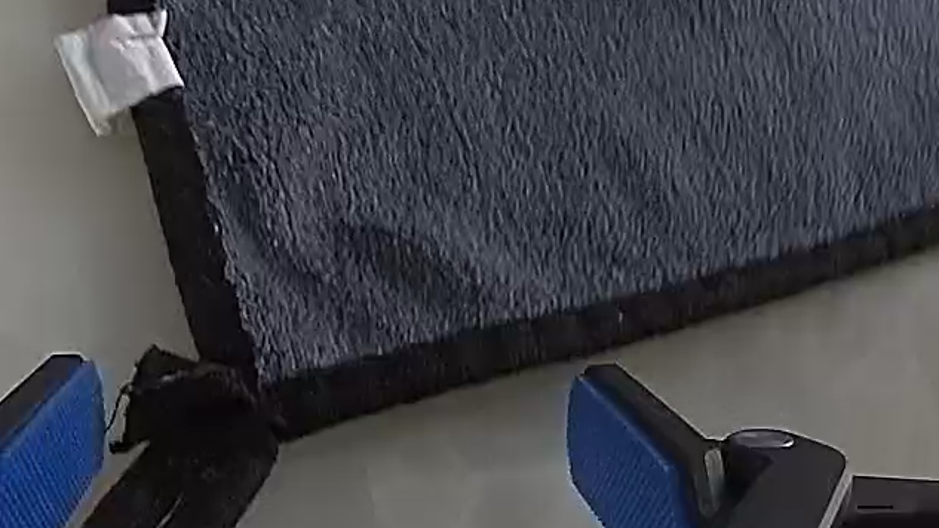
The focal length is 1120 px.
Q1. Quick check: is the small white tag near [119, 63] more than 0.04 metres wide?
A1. no

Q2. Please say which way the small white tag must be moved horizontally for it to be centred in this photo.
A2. right

